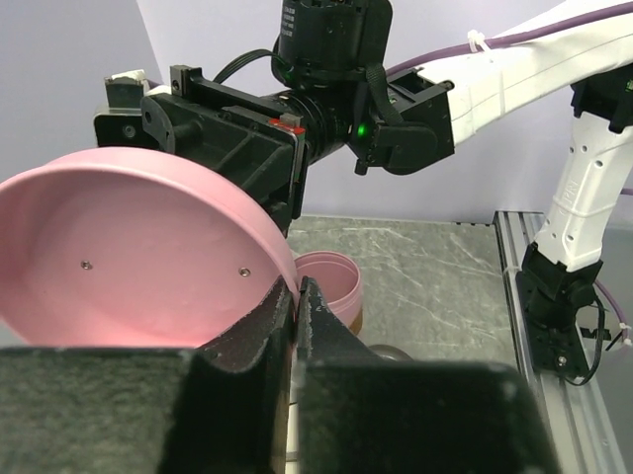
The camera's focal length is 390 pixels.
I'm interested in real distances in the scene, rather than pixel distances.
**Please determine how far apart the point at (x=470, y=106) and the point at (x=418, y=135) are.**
5.5 centimetres

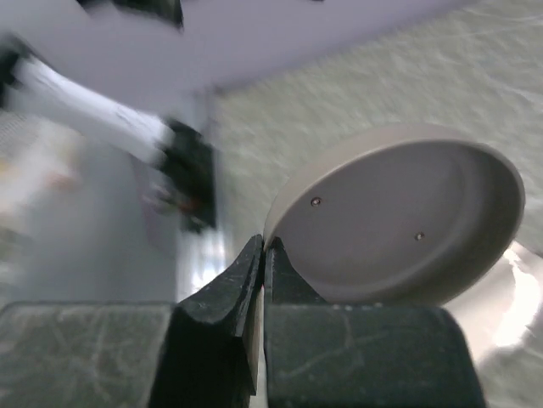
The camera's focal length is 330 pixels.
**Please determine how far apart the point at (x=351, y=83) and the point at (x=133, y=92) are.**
50.8 centimetres

